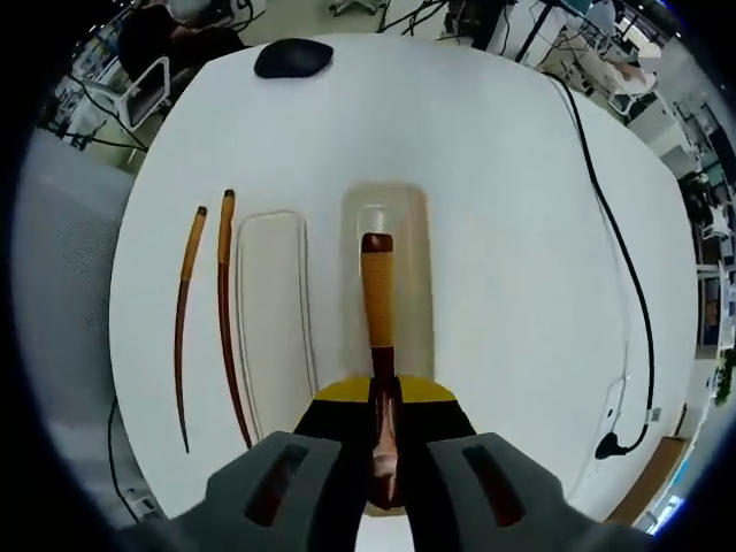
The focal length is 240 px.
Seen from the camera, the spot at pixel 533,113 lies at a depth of 20.2cm.
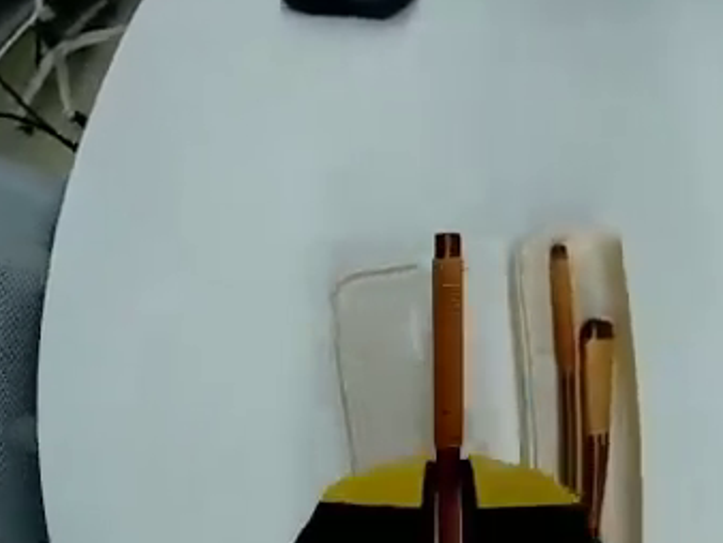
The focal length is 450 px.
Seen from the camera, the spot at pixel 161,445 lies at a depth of 21.9cm.
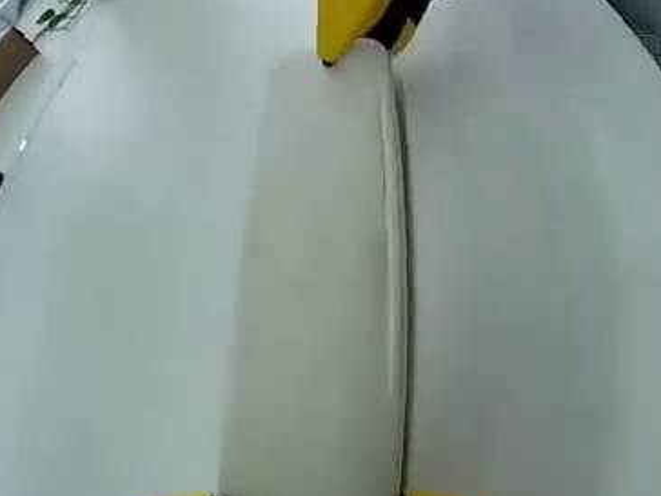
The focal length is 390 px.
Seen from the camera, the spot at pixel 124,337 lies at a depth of 16.7cm.
